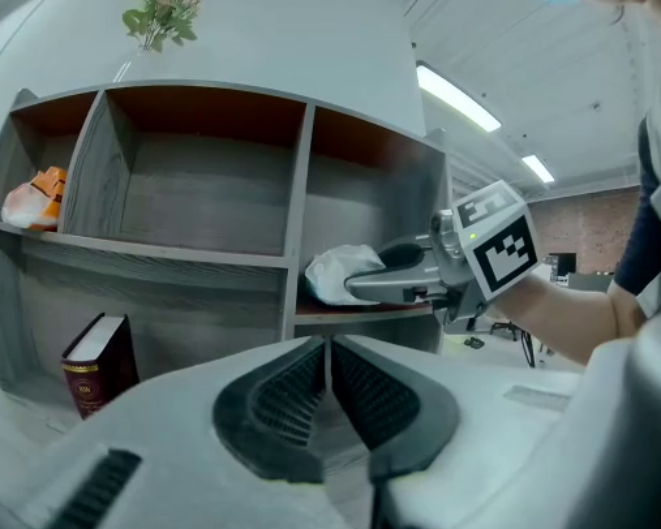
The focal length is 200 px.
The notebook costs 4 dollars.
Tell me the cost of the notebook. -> The notebook costs 4 dollars.
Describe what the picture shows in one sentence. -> A grey shelving unit holds a dark red book, an orange and white pack and a white soft item, while a person's arm is behind a second gripper with black-and-white markers reaching into a shelf.
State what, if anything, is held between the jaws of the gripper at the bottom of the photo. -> Nothing is held between the jaws of that gripper.
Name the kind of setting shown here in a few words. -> An indoor room with a grey shelving unit
Find the distance between the pack @ column 342, row 274 and the camera. Give it in cm. -> about 22.7 centimeters
